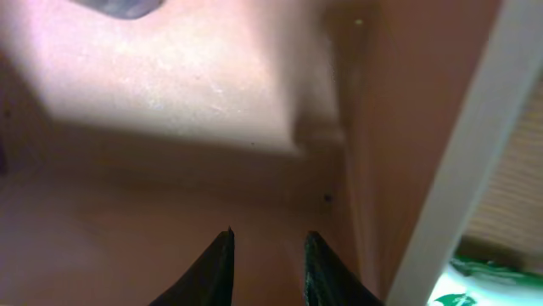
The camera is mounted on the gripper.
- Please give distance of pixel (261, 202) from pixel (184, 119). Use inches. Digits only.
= 2.5
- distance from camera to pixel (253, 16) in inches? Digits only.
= 5.0
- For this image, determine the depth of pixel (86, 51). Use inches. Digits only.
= 5.3
